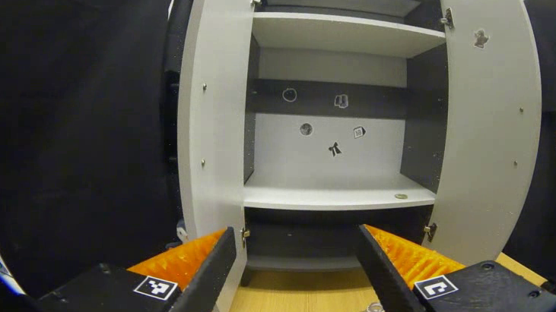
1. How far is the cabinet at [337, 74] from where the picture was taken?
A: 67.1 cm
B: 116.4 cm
A
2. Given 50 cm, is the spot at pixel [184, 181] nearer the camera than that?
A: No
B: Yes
B
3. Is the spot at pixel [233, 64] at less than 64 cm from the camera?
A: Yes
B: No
A
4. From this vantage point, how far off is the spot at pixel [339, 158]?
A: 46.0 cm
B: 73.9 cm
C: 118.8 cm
B
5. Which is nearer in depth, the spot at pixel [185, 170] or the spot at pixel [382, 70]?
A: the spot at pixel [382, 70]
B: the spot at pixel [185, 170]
B
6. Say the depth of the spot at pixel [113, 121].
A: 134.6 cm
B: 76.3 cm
B
